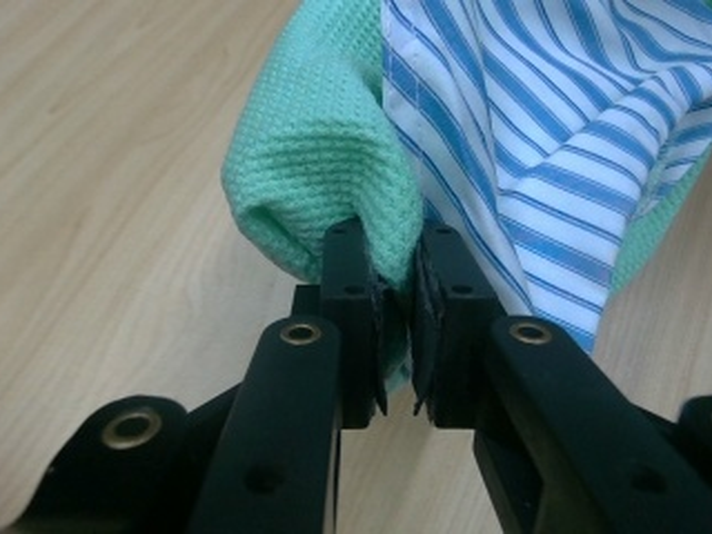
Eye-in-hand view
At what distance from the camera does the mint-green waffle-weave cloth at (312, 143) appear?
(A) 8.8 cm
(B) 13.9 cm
(A)

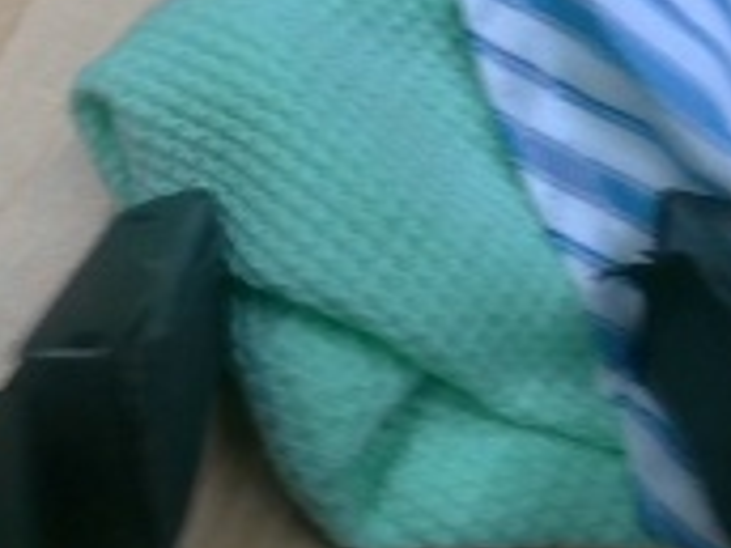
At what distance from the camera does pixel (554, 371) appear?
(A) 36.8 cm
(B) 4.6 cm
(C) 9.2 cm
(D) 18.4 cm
(C)

